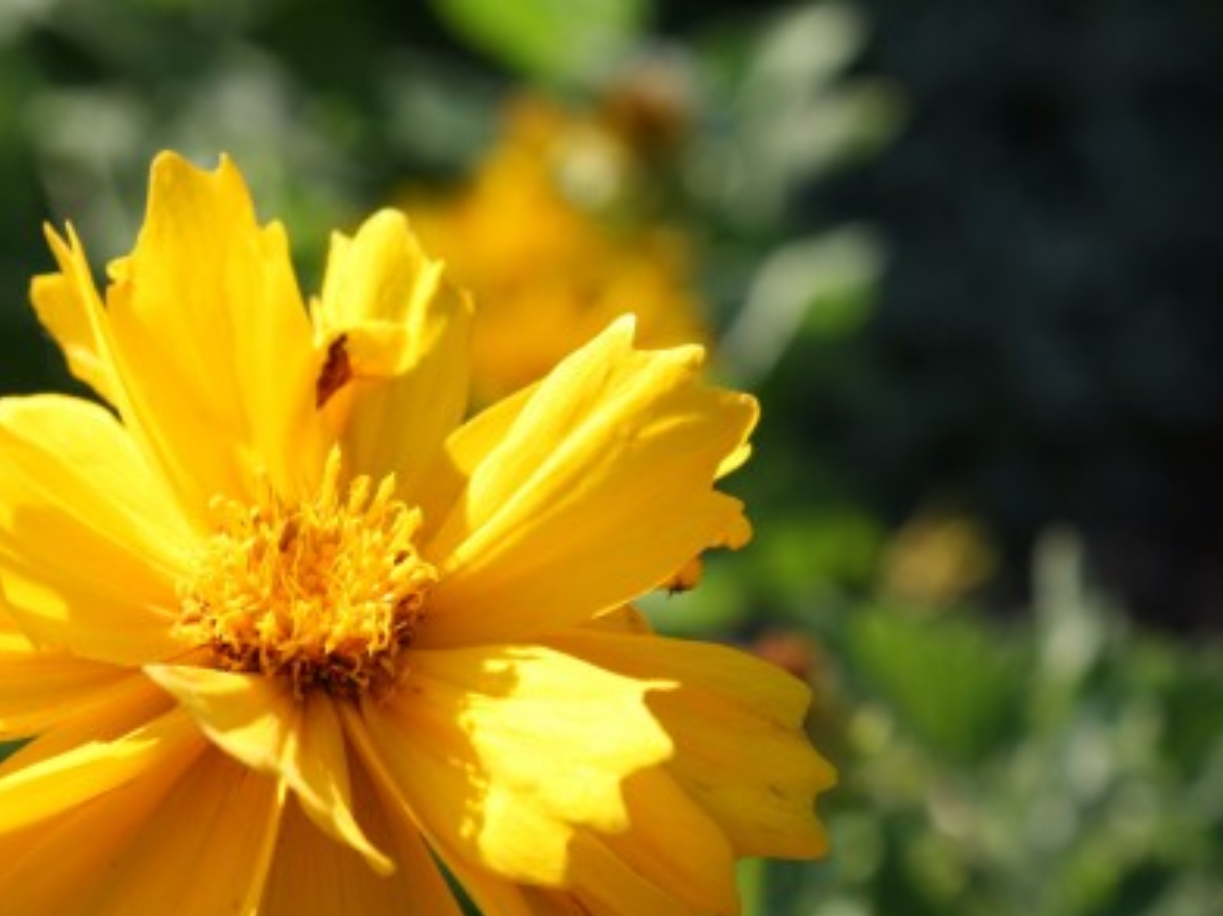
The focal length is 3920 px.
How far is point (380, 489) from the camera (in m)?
0.21
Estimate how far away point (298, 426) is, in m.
0.21
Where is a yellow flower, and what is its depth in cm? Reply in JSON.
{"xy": [289, 683], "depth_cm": 20.6}
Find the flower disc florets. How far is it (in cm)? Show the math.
Pixel: (311, 586)
Edges: (179, 617), (423, 561)
Span in the image = √((423 - 179)² + (617 - 561)²) = 250 px
Physical span ≈ 1.3 cm
Depth = focal length × physical span / span in the image = 3920 × 1.3 / 250 = 20.4 cm
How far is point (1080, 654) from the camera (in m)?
0.30
